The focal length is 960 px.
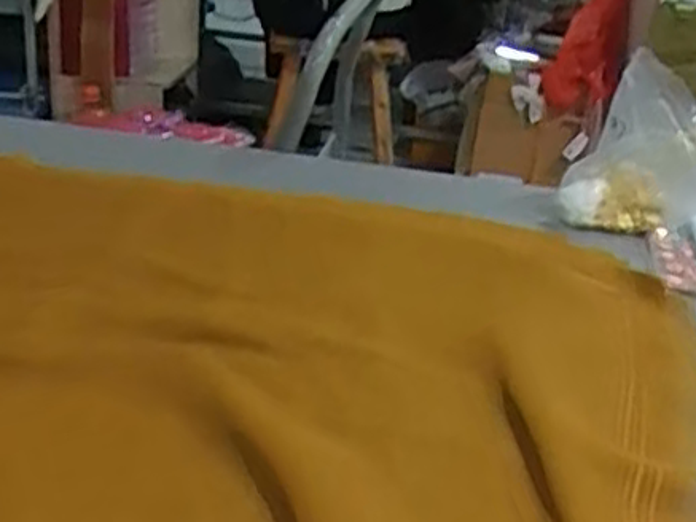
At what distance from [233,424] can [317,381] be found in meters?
0.09

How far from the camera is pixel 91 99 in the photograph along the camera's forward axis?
2.64m

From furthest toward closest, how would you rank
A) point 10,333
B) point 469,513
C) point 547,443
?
point 10,333 → point 547,443 → point 469,513

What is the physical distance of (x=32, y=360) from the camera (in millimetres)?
698

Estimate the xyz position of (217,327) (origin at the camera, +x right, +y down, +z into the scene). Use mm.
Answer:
(-103, 52, 762)

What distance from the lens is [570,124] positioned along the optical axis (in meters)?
2.67

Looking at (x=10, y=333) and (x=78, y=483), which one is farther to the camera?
(x=10, y=333)

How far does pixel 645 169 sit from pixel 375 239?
13.49 inches

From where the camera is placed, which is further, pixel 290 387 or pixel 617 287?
pixel 617 287

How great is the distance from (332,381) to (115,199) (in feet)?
1.29

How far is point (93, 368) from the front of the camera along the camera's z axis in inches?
27.75

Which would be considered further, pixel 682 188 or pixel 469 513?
pixel 682 188

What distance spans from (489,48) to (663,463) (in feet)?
7.09

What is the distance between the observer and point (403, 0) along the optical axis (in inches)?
104.66

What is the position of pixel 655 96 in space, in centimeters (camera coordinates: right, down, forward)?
(32.2, -17.3, 98.9)

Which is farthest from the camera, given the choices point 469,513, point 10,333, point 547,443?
point 10,333

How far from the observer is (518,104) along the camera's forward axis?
261.6 centimetres

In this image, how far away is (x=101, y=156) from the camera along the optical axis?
3.864ft

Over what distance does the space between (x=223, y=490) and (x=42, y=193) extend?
0.48 m

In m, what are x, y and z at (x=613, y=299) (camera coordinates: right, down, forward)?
(0.251, 0.037, 0.894)

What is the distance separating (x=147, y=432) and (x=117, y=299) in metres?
0.16

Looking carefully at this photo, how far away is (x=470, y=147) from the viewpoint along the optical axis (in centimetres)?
277.2

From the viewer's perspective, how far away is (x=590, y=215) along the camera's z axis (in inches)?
42.53
